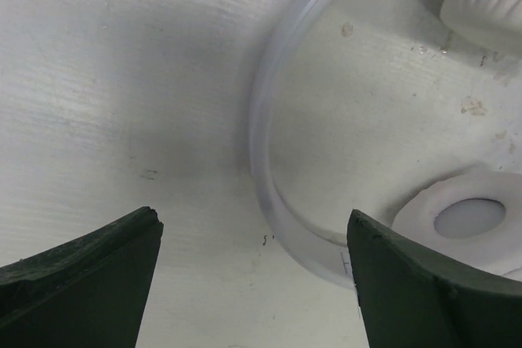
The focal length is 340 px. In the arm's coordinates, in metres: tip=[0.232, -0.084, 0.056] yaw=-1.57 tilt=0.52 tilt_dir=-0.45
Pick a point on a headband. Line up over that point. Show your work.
Headband: at (259, 141)
Going straight down, the gripper lands at: (233, 172)
Gap right in the image ≈ 0.015 m
Gap up in the image ≈ 0.018 m
Image right, in the arm's axes = (cos(yaw), sin(yaw)) = (cos(-1.57), sin(-1.57)) = (0.001, -1.000)
Image up, in the arm's axes = (-sin(yaw), cos(yaw)) = (1.000, 0.001)
Move = gap right × image right + gap up × image up = 0.015 × (0.001, -1.000) + 0.018 × (1.000, 0.001) = (0.018, -0.015) m
New position = tip + move = (0.232, -0.084) + (0.018, -0.015) = (0.250, -0.099) m
Length of the move = √(0.018² + (-0.015)²) = 0.023 m
Lined up already (within 0.02 m)? 0.023 ≥ 0.02, so no
